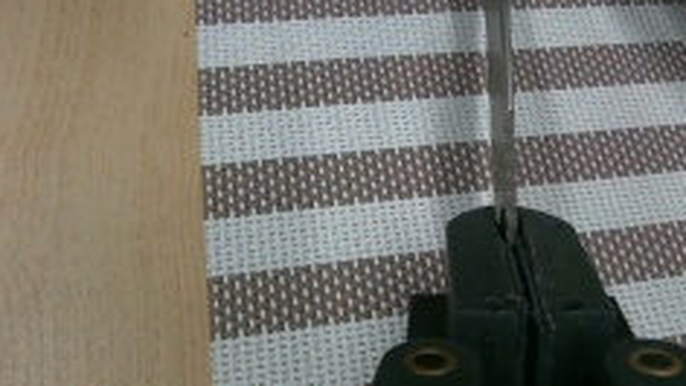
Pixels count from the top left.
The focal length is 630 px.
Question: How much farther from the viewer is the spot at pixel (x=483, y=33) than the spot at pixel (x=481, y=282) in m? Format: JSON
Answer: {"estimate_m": 0.061}

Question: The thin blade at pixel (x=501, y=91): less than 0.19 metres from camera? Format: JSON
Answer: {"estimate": true}

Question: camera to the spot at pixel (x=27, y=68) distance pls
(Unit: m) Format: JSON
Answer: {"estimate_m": 0.138}

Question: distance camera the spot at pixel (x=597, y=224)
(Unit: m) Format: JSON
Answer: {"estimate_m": 0.119}

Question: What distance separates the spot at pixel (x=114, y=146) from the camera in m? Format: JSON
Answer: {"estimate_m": 0.129}

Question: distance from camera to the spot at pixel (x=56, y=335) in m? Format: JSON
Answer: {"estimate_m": 0.114}

